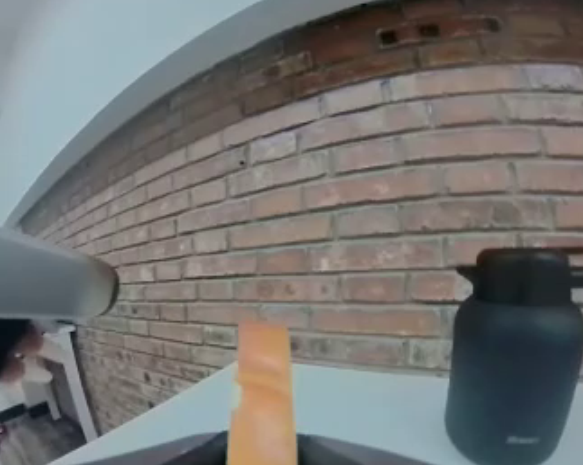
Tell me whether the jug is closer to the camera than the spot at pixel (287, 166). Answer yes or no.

yes

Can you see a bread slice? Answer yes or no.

no

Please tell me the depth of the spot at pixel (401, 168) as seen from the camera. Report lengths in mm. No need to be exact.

457

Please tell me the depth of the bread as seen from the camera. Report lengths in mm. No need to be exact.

no bread visible

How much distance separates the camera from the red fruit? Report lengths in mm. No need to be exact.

no red fruit visible

